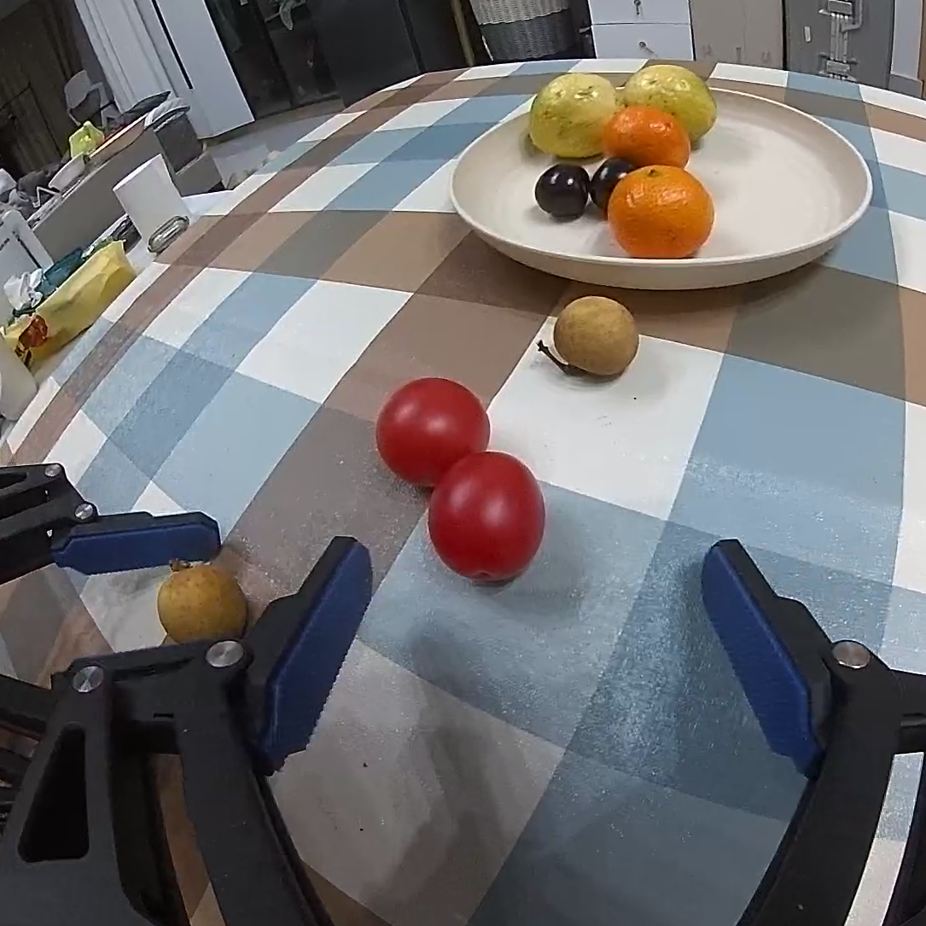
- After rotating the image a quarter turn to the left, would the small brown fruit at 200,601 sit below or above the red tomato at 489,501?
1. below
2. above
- 1
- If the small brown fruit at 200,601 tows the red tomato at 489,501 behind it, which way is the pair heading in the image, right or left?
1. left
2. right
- 1
